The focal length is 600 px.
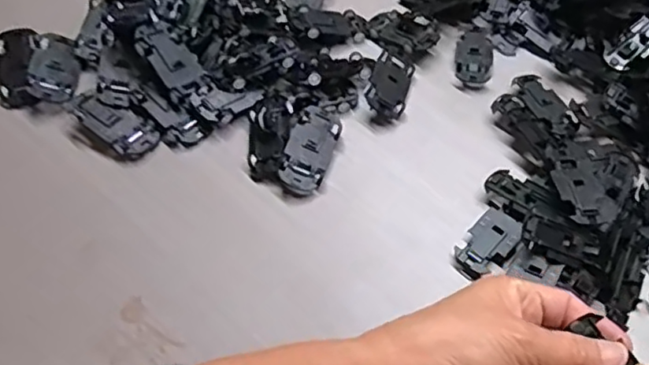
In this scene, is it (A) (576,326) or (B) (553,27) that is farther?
(B) (553,27)

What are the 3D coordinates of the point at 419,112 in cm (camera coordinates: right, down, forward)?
(7.4, -5.3, 45.8)

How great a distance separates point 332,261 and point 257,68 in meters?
0.157

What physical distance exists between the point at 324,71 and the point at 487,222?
175 millimetres

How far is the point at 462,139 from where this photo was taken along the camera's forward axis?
43.8 centimetres

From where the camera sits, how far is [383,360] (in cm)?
25.6

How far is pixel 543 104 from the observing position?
1.423 feet

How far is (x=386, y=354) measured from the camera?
0.257 m

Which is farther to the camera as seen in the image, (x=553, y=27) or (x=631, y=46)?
(x=553, y=27)

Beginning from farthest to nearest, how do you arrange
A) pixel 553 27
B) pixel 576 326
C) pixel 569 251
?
pixel 553 27 > pixel 569 251 > pixel 576 326

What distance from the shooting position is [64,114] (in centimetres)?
49.8

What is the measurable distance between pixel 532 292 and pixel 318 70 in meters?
0.247

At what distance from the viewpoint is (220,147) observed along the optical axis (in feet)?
1.511

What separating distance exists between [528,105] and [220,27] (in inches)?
9.54

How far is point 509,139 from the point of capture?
1.422 ft

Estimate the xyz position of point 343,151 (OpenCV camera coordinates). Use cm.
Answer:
(1.6, -2.2, 43.9)

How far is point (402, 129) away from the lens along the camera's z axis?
45.0 cm

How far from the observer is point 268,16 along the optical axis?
0.503m

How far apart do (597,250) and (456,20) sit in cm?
24.2

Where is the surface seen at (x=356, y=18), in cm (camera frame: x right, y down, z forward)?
(3.0, -13.5, 51.5)

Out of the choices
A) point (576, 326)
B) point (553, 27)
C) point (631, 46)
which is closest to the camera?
point (576, 326)

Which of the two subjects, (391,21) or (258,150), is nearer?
(258,150)

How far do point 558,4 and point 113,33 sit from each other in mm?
333
